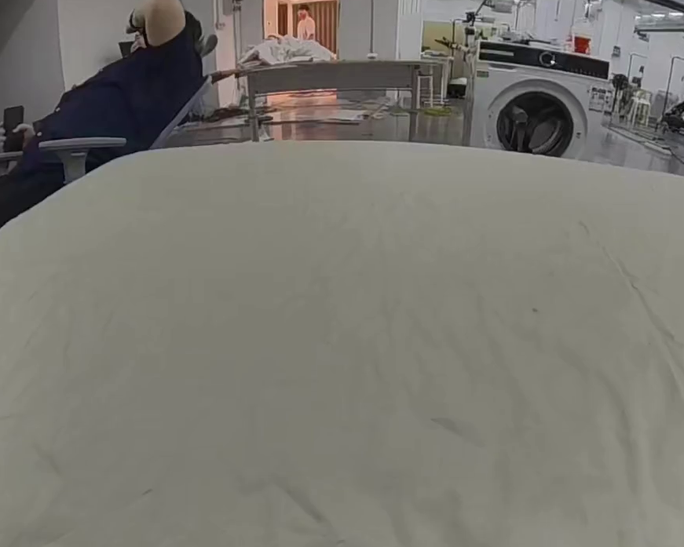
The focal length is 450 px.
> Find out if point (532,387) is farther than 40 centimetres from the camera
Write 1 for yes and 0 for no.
0
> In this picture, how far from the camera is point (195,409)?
27.0 centimetres
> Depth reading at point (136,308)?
39.0 centimetres
